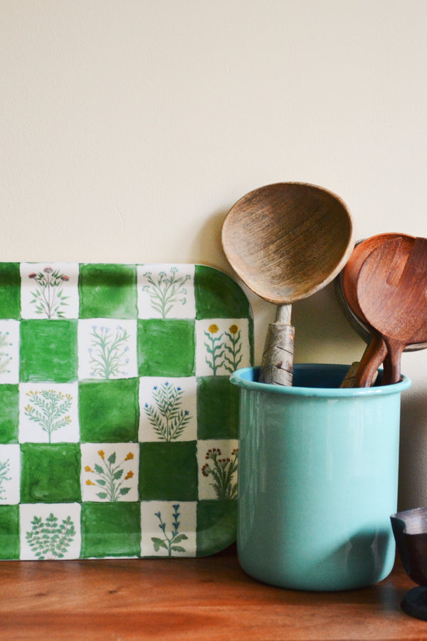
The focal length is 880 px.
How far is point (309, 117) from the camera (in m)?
0.80
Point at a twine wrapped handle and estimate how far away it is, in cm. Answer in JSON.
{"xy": [278, 350], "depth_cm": 74.0}
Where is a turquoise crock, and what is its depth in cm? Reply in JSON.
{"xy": [316, 479], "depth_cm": 69.6}
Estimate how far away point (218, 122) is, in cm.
79.2
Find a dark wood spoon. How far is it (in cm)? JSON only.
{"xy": [351, 298], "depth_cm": 75.5}
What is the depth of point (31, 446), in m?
0.79
